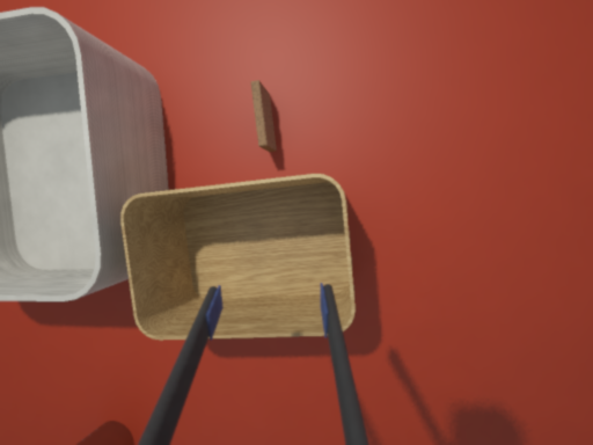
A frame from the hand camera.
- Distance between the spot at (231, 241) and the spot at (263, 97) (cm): 13.5 cm
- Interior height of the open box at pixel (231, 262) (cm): 8.4 cm
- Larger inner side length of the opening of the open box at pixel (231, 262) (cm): 15.7 cm
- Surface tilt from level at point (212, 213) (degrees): 0°
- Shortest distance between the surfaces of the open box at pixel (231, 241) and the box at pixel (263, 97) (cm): 3.1 cm
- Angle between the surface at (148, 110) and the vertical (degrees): 0°
